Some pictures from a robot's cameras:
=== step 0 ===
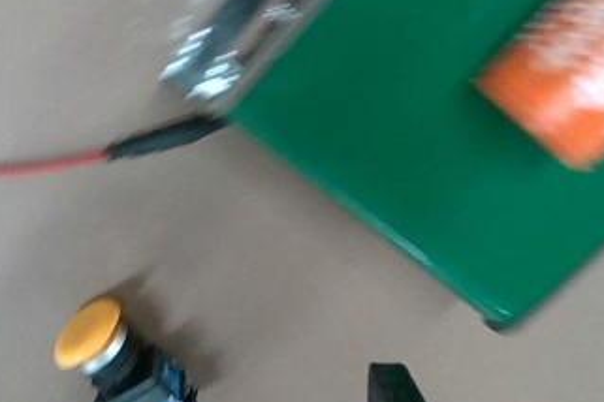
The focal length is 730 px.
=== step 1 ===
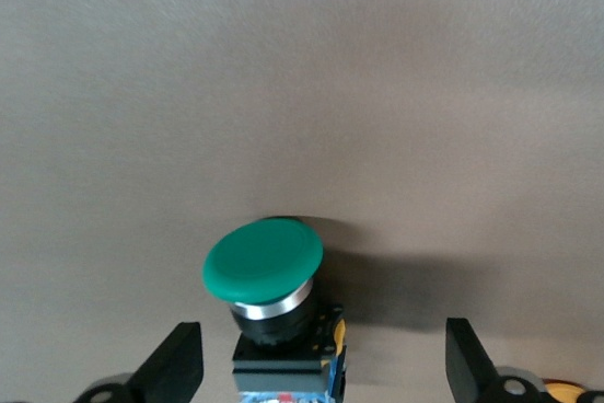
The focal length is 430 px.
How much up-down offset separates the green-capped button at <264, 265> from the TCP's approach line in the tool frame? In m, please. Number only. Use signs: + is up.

0.035

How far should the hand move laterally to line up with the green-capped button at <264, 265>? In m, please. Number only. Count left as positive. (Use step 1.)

0.017

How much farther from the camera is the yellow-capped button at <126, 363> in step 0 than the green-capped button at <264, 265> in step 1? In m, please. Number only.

0.226

